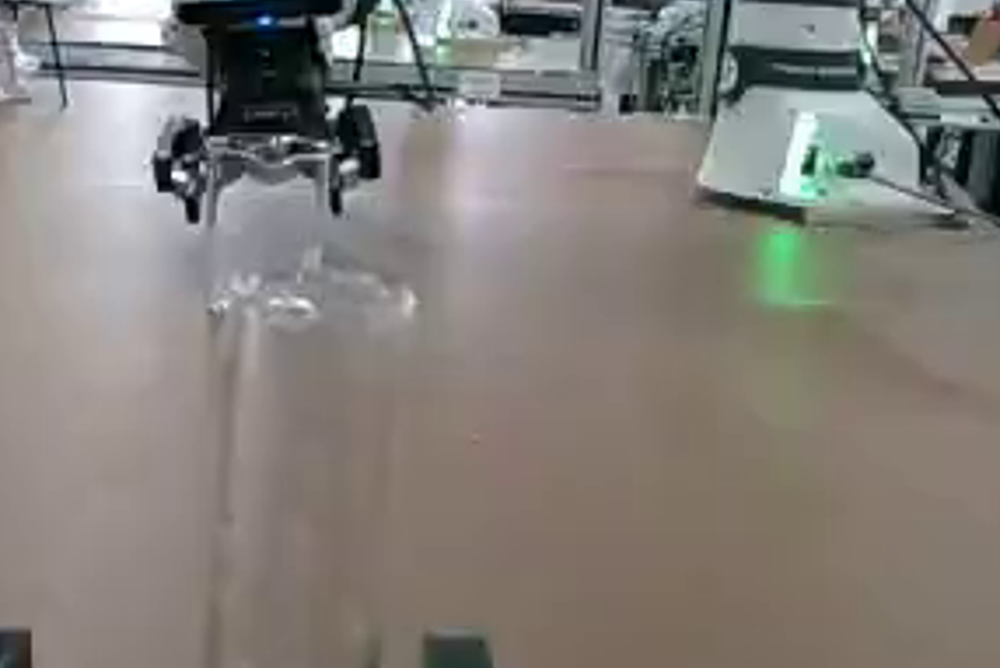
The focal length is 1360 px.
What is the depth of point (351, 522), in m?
0.135
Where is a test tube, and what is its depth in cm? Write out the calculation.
Pixel: (309, 330)
Edges: (210, 610), (374, 617)
Size in the image = √((374 − 210)² + (617 − 610)²) = 164 px
Actual size ≈ 1.7 cm
Distance from the camera = focal length × actual size / size in the image = 1360 × 1.7 / 164 = 14.1 cm
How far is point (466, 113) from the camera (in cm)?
182.8
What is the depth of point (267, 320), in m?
0.131
